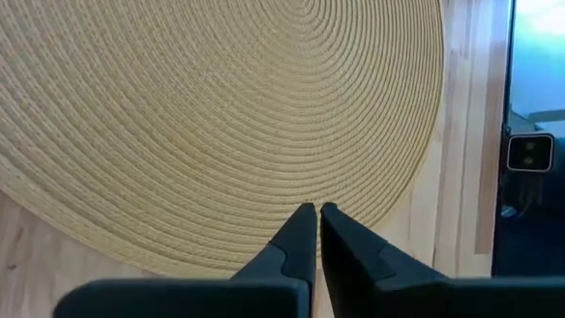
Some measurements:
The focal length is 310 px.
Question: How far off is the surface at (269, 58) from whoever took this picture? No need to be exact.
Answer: 8 in

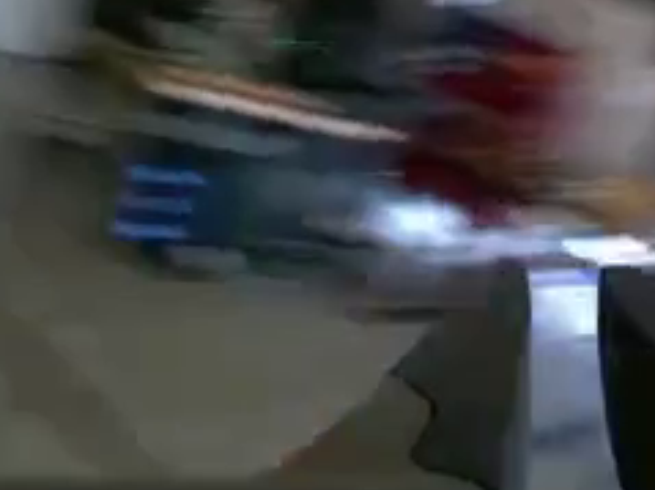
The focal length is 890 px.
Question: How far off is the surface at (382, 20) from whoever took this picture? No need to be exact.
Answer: 151 in

